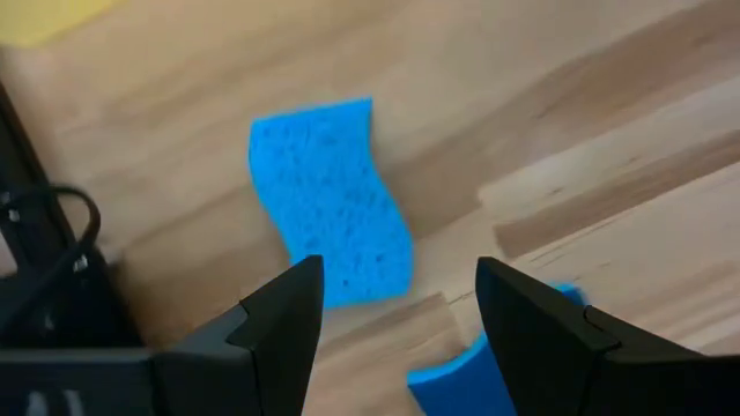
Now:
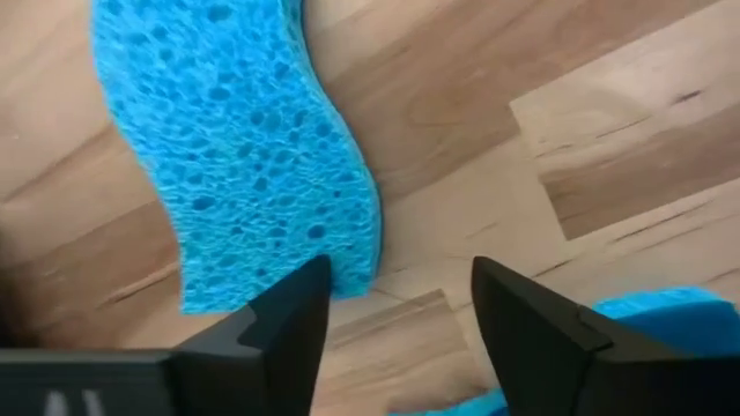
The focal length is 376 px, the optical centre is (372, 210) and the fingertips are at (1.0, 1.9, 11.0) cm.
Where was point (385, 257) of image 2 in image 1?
[412, 272]
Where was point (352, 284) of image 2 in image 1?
[399, 288]
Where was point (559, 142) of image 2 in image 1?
[501, 211]
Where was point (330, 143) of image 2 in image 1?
[393, 210]
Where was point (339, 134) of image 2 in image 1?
[398, 206]
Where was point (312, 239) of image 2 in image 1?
[377, 262]
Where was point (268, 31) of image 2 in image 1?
[358, 149]
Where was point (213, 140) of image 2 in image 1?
[320, 206]
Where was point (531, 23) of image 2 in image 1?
[490, 149]
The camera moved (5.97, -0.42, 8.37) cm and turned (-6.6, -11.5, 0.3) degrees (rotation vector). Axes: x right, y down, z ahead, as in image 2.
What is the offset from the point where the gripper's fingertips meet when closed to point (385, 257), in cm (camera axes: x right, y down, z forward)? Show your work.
In image 1: (412, 272)
Lens distortion: small
Without the rotation = (412, 272) rotated by (6.6, 11.5, -0.3) degrees = (490, 229)
Disparity in x = 490 - 385 = 105 px
Pixels from centre = 490 - 372 = 118 px
Depth = (focal length × move right - pixels from centre × move ahead) / disparity = (376 × 5.97 - 118 × 8.37) / 105 = (2244.72 - 987.66) / 105 = 1257.06 / 105 = 12.0 cm
Right of the camera = (x - centre x) × depth / focal length = (385 - 372) × 12.0 / 376 = 0.4 cm
Down from the camera = (y - centre y) × depth / focal length = (257 - 210) × 12.0 / 376 = 1.5 cm
From the fingertips = (right, down, depth) - fingertips = (0.4, 1.5, 12.0) - (1.0, 1.9, 11.0) = (-0.6, -0.4, 1.0) cm
Is that point where the fingertips would close? maybe
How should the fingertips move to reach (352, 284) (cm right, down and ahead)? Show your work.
In image 1: (399, 288)
Lens distortion: small
Without the rotation = (399, 288) rotated by (6.6, 11.5, -0.3) degrees = (476, 245)
Disparity in x = 476 - 352 = 124 px
Pixels from centre = 476 - 372 = 104 px
Depth = (focal length × move right - pixels from centre × move ahead) / disparity = (376 × 5.97 - 104 × 8.37) / 124 = (2244.72 - 870.48) / 124 = 1374.24 / 124 = 11.1 cm
Right of the camera = (x - centre x) × depth / focal length = (352 - 372) × 11.1 / 376 = -0.6 cm
Down from the camera = (y - centre y) × depth / focal length = (284 - 210) × 11.1 / 376 = 2.2 cm
From the fingertips = (right, down, depth) - fingertips = (-0.6, 2.2, 11.1) - (1.0, 1.9, 11.0) = (-1.6, 0.3, 0.1) cm
Is that point where the fingertips would close? yes
